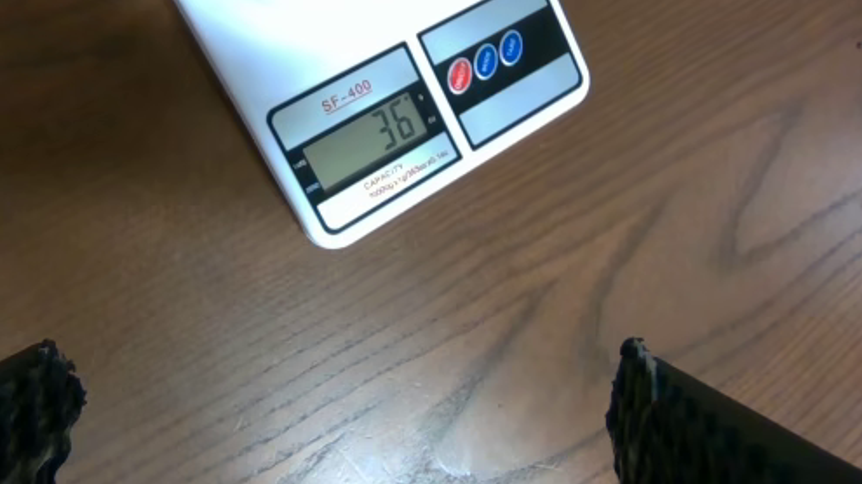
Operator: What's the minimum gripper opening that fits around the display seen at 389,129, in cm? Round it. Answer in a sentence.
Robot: The width across the display seen at 389,129 works out to 2 cm.
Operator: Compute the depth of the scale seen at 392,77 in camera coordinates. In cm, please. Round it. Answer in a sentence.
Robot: The estimated depth of the scale seen at 392,77 from the camera is 23 cm.
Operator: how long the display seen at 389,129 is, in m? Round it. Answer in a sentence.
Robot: Physically, the display seen at 389,129 is about 0.05 m in length.
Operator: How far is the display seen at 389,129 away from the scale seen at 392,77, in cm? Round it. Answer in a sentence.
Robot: The vector from the display seen at 389,129 to the scale seen at 392,77 has a length of 2 cm.
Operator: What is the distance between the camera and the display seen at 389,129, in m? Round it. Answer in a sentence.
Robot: The display seen at 389,129 appears at a camera distance of 0.23 m.
